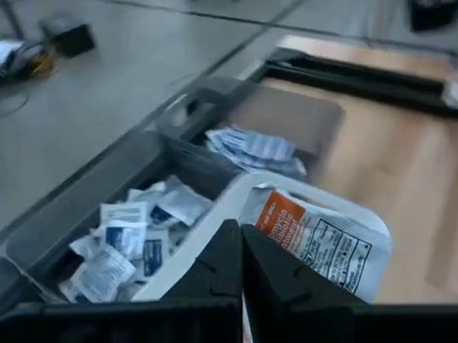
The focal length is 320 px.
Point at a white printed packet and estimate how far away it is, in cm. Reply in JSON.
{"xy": [105, 272], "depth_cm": 30.3}
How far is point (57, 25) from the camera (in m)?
2.921
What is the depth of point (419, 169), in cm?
39.8
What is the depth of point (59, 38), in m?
2.786
